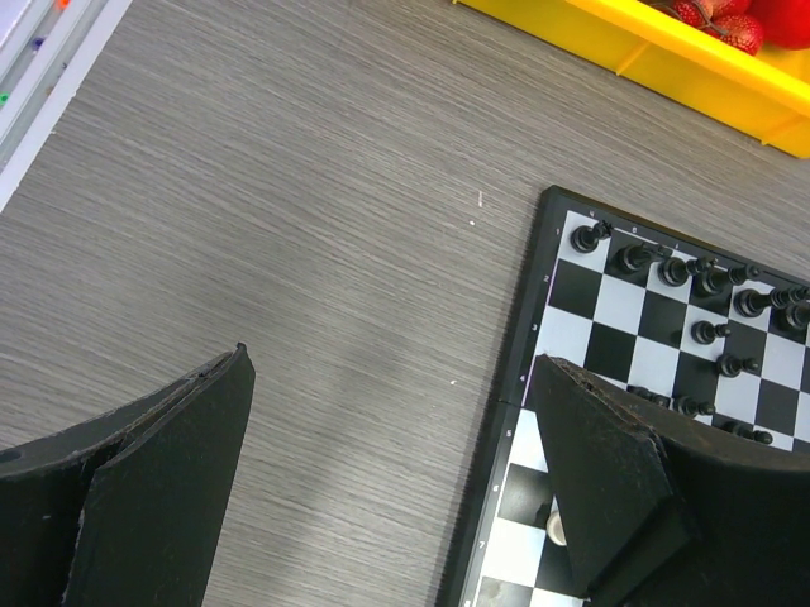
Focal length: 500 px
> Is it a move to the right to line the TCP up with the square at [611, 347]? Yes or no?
Yes
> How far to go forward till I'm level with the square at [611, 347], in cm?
9.3 centimetres
